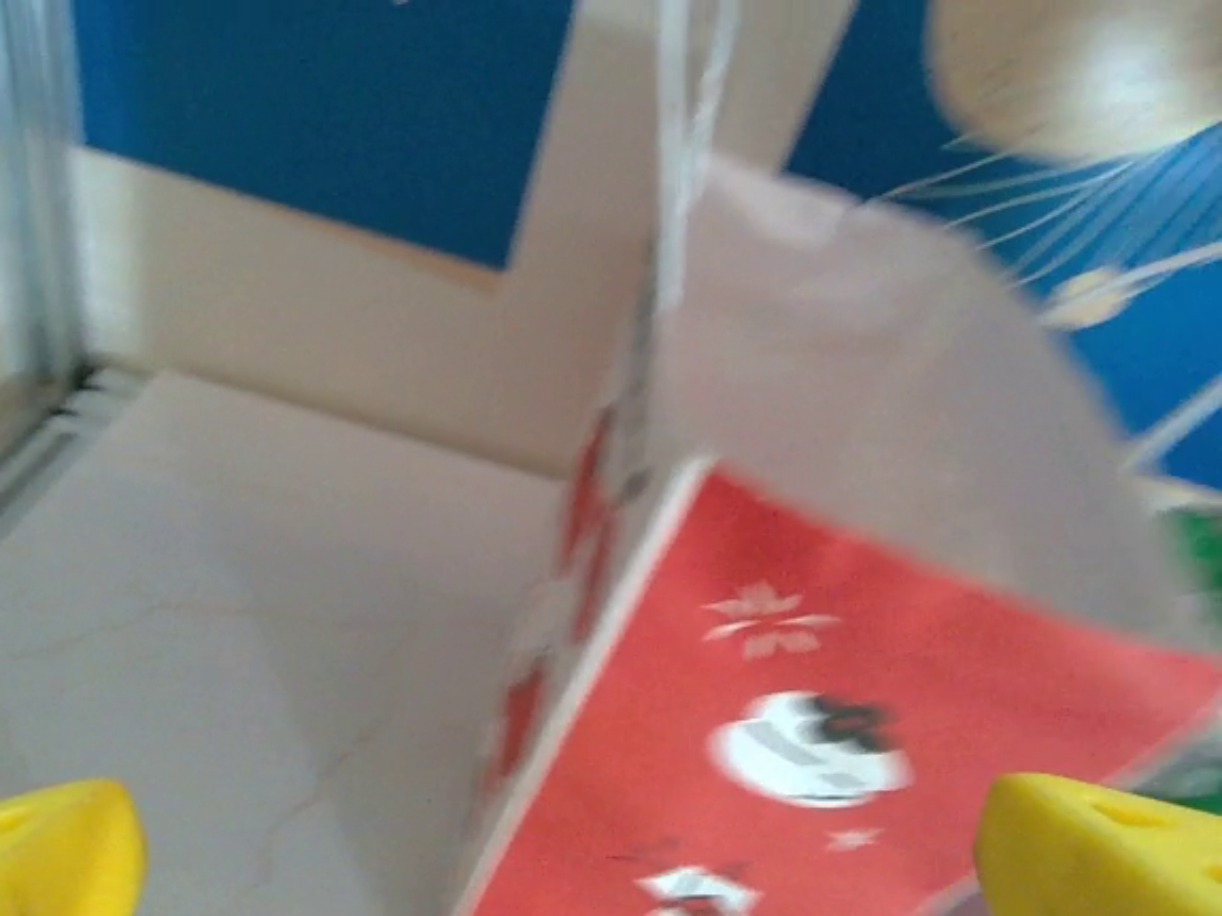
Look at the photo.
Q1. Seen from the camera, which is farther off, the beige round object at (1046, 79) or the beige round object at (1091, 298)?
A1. the beige round object at (1091, 298)

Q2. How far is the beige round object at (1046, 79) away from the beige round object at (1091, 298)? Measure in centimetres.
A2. around 12.5 centimeters

